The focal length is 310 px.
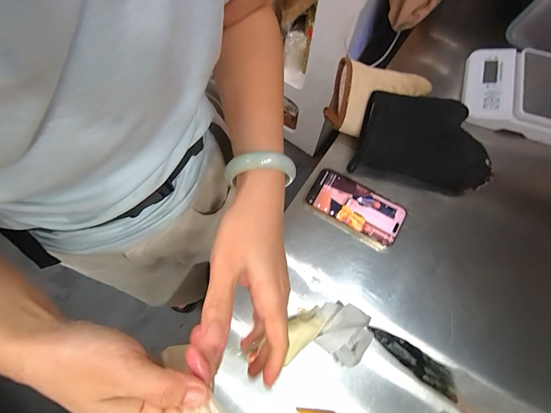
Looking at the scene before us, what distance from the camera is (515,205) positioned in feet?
2.79

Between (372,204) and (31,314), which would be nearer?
(31,314)

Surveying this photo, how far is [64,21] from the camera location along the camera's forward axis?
13.8cm

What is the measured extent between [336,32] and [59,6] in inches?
30.09

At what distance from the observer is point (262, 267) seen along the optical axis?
0.22m

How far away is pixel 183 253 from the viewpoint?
0.48 metres

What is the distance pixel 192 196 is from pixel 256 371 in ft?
0.67

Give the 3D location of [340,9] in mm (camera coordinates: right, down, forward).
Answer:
(152, -466, 723)

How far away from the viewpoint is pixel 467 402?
42.2cm

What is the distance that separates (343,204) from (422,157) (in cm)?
15.5

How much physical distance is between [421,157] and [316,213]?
19.9 cm

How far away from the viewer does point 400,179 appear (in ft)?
1.72

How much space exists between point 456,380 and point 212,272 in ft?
1.38

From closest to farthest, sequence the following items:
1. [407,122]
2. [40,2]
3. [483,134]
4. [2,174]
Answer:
[40,2] → [2,174] → [407,122] → [483,134]

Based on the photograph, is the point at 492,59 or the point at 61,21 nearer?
the point at 61,21

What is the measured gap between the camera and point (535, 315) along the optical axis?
85.3cm

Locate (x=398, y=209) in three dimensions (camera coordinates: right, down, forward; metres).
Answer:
(0.203, 0.005, 0.504)

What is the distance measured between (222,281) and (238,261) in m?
0.02

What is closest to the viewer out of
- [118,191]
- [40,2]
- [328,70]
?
[40,2]

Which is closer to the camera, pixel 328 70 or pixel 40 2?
pixel 40 2

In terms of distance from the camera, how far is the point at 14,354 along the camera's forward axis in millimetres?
182

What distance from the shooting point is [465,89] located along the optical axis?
579mm

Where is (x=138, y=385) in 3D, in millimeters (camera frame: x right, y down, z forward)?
(-80, 105, 180)
